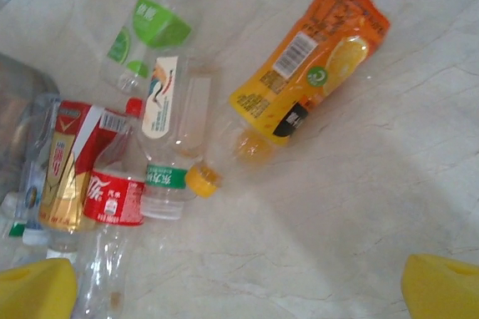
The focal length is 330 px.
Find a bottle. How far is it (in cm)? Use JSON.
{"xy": [164, 18], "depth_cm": 32.4}
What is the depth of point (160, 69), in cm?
30.5
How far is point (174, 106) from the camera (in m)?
0.292
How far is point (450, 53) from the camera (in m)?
0.250
